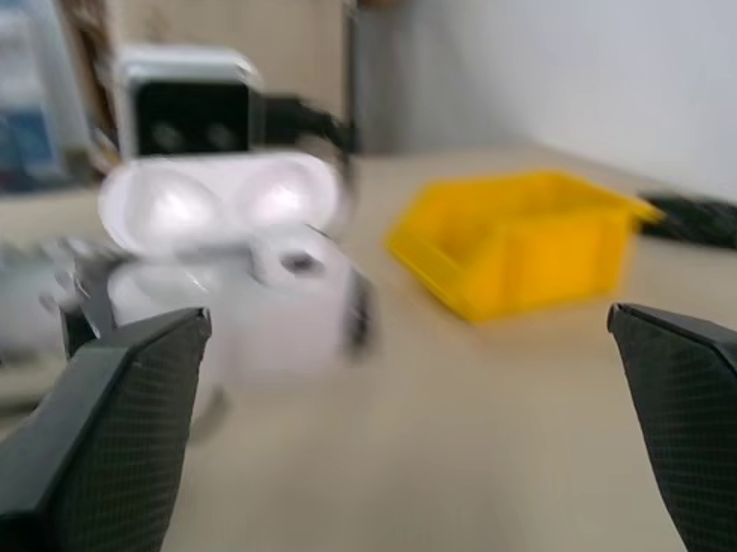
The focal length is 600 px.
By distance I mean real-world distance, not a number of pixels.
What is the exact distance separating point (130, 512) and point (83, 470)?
0.01 meters

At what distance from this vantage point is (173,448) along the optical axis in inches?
3.33

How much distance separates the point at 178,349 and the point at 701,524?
0.08 m

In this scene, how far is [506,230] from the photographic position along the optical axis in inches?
17.28

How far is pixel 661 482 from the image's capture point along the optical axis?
0.278 ft

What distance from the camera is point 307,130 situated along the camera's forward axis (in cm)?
22.8

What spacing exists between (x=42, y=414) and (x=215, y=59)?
0.17m

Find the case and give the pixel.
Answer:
(233, 266)

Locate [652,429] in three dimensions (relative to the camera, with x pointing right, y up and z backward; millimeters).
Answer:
(43, -23, -88)

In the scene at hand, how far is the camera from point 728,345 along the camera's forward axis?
72 millimetres

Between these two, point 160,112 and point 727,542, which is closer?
point 727,542

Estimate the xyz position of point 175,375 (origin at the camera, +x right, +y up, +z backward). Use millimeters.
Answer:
(-28, -14, -87)

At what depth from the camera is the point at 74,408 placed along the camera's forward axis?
6.5 cm

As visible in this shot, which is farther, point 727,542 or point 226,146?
point 226,146

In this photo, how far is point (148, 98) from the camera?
0.20 meters

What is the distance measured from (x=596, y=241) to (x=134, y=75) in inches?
15.49

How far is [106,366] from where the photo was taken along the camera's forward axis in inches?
2.83
